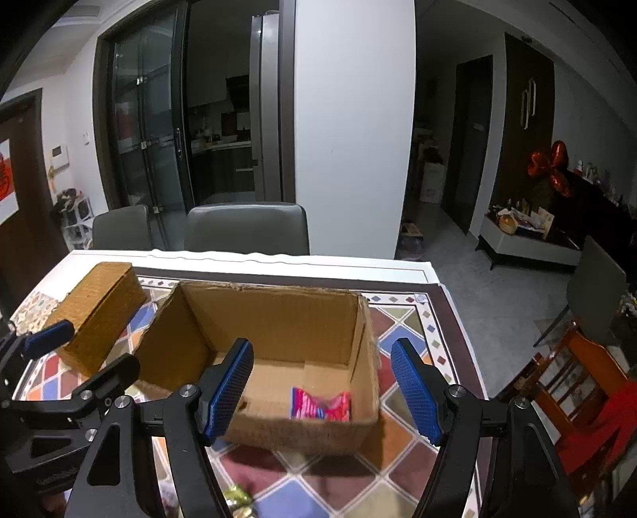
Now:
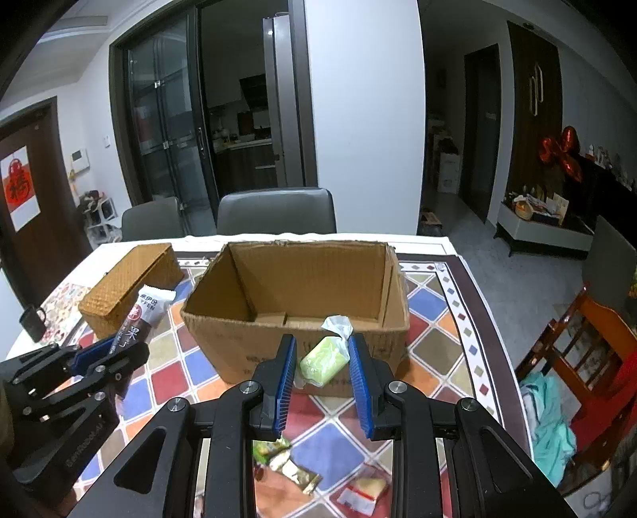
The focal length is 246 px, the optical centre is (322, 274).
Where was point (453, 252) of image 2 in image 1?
[435, 280]
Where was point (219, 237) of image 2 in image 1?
[185, 253]
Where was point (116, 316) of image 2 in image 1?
[76, 346]
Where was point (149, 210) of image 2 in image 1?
[119, 218]
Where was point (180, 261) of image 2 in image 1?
[144, 280]
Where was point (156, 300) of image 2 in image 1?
moved
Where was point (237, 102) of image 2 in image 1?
[222, 101]
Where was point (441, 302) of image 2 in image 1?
[419, 342]
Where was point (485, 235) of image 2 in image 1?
[466, 248]
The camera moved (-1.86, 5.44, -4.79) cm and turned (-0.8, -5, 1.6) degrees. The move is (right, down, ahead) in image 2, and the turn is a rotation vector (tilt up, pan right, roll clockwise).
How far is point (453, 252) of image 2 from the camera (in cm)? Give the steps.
Same point in image 1: (435, 280)
Lens distortion: too large to triangulate
Estimated depth ≈ 55.5 cm
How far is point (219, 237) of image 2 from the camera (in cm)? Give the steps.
Same point in image 1: (185, 253)
Lens distortion: too large to triangulate
Estimated depth ≈ 69.5 cm
